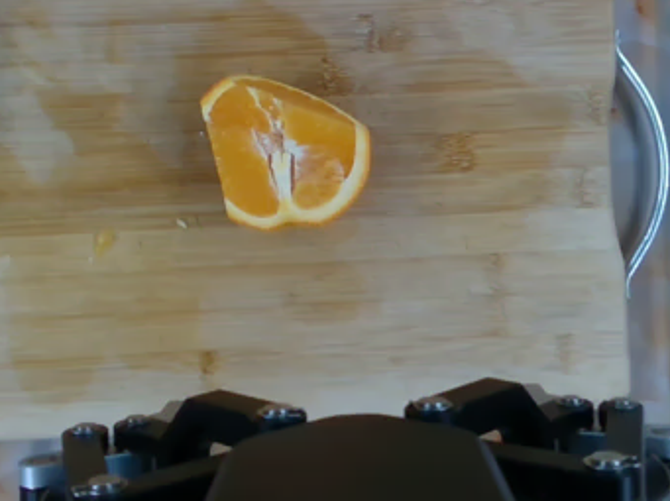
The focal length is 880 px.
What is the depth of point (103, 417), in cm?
42.2
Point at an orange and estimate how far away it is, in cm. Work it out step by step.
Location: (287, 140)
Opposite edges: (215, 157), (369, 139)
Apparent size = sqrt((369 - 215)^2 + (157 - 139)^2) = 155 px
Physical size: about 6.8 cm
Depth = focal length * physical size / apparent size = 880 * 6.8 / 155 = 38.6 cm
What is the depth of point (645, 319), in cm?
44.5
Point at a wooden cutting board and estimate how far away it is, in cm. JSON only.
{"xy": [116, 305], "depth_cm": 42.1}
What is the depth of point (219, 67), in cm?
42.2
